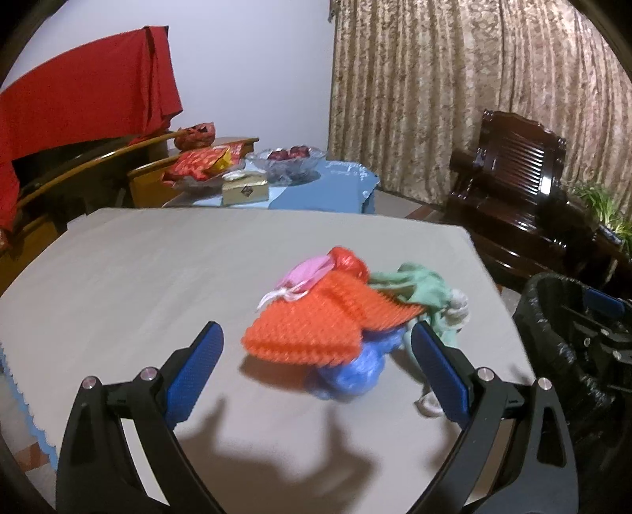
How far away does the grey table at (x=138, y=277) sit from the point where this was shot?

0.342 m

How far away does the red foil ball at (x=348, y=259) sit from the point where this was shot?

0.314 m

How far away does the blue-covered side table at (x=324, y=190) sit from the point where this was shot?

0.686 m

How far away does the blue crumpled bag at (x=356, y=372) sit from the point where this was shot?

0.191 m

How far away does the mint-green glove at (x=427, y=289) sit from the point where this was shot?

0.261 m

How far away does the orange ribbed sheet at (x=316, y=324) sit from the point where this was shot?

0.194 m

